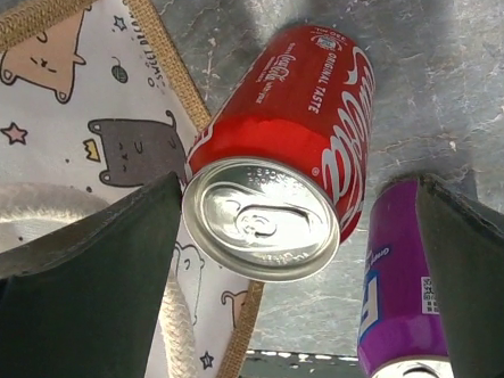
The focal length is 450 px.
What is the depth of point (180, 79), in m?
0.253
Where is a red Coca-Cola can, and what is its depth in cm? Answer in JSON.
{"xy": [291, 138], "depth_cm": 13.8}
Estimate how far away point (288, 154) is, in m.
0.135
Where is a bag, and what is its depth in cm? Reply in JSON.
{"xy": [64, 92], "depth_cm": 17.9}
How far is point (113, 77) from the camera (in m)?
0.207
